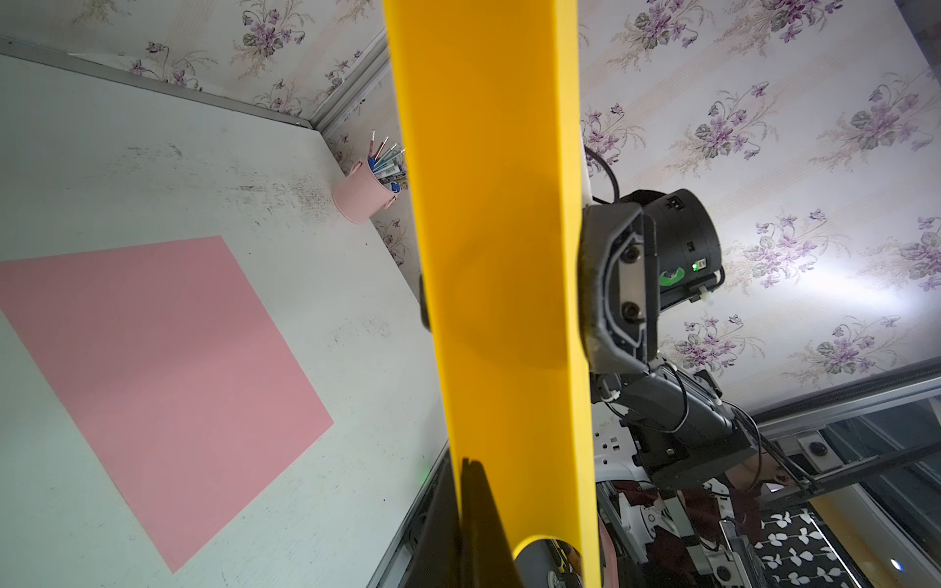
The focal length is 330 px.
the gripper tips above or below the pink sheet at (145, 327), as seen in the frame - below
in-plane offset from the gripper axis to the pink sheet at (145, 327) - 13 inches to the left, then 4 inches down
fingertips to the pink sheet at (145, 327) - 17 inches
